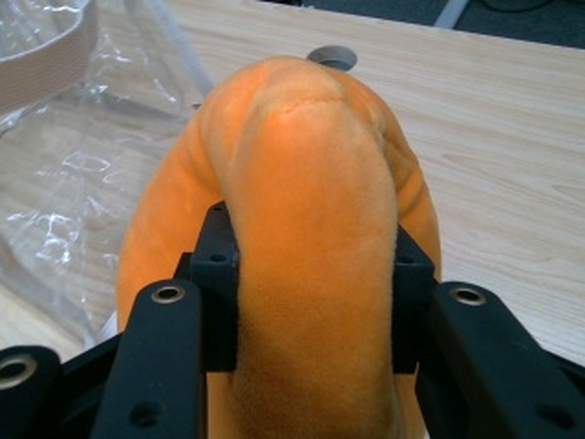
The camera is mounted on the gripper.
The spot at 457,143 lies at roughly 0.318 m from the camera.
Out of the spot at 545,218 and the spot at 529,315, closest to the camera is the spot at 529,315.
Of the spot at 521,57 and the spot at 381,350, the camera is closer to the spot at 381,350.
